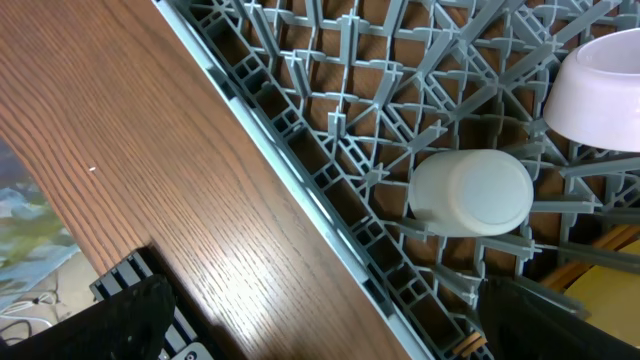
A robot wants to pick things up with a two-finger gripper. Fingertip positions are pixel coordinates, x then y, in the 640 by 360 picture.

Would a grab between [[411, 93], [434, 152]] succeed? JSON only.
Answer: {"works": false, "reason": "misses"}

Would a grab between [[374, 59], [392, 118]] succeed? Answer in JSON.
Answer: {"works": true}

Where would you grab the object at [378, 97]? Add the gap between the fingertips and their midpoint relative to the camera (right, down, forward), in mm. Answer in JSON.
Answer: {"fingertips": [[366, 108], [410, 67]], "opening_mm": 51, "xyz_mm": [55, -77, 269]}

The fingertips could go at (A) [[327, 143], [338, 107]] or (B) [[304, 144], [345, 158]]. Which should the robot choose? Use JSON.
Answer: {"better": "A", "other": "misses"}

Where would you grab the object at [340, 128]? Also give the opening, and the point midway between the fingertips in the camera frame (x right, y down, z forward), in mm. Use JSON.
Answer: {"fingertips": [[333, 144], [337, 108]], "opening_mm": 31, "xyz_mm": [11, -45, 271]}

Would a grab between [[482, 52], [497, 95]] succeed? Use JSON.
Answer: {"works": false, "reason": "misses"}

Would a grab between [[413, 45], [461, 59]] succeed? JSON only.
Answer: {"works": true}

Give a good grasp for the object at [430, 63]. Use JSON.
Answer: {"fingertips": [[430, 26], [441, 79]]}

